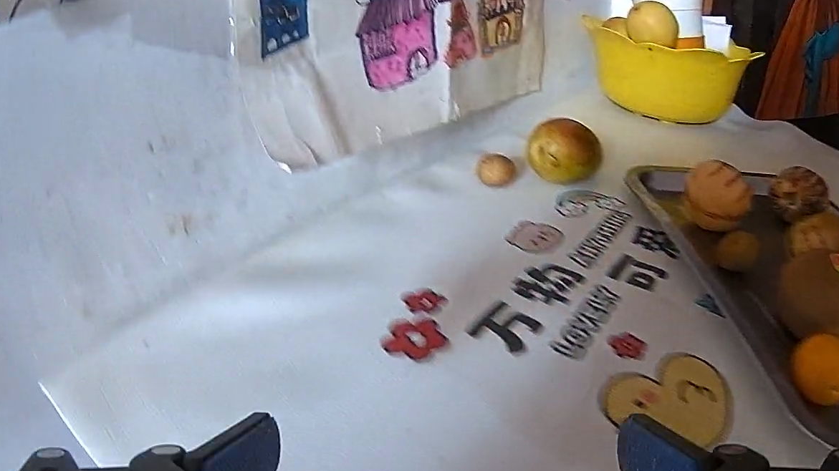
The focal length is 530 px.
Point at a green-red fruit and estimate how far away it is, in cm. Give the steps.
Position in the image: (564, 150)
Edge pixels: (563, 117), (563, 184)
Span in pixels = 184 − 117 = 67 px
Physical span ≈ 5.1 cm
Distance = focal length × physical span / span in pixels = 530 × 5.1 / 67 = 40.3 cm
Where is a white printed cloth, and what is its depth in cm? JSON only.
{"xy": [372, 366], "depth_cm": 24.3}
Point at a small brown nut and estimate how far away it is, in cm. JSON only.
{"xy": [496, 168], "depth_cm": 39.2}
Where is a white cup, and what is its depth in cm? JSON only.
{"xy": [684, 7], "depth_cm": 47.9}
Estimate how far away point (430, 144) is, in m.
0.426
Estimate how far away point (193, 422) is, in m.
0.209
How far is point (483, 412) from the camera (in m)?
0.221
